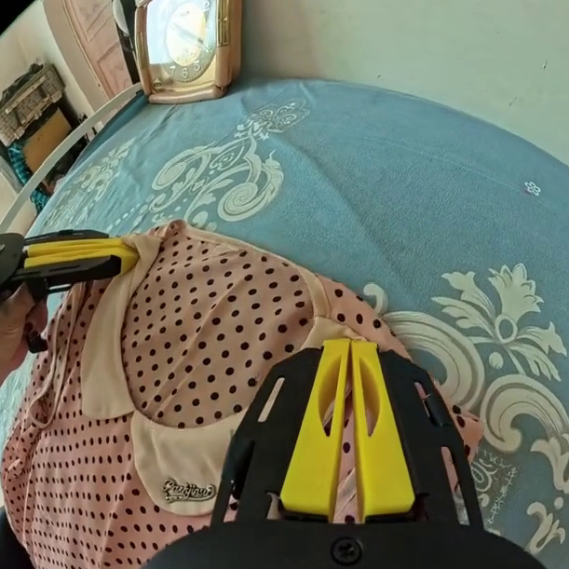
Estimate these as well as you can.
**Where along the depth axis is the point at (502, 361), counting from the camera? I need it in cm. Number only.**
12.0

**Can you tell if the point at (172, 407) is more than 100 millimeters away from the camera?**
yes

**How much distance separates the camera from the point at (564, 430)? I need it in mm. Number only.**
82

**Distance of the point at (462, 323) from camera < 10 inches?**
yes

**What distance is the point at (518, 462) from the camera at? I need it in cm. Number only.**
8.7

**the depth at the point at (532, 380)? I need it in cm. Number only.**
10.7

